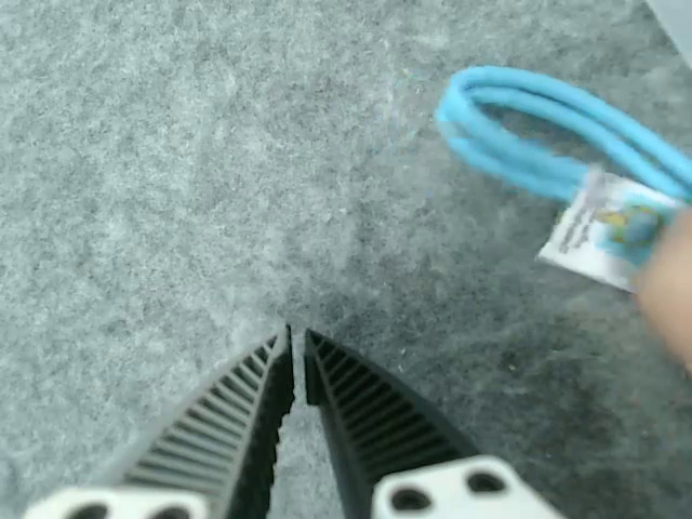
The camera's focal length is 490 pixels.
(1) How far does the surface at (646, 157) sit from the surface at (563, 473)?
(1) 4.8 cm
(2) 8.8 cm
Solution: 2
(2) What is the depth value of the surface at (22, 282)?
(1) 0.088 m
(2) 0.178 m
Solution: 2
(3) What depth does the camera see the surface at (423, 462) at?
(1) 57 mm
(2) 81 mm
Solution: 2
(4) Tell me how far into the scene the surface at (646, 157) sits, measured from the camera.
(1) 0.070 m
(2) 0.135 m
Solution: 2
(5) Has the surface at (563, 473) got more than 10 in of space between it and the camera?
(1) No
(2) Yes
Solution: 1
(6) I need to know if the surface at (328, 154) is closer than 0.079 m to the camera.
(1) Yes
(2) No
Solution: 2
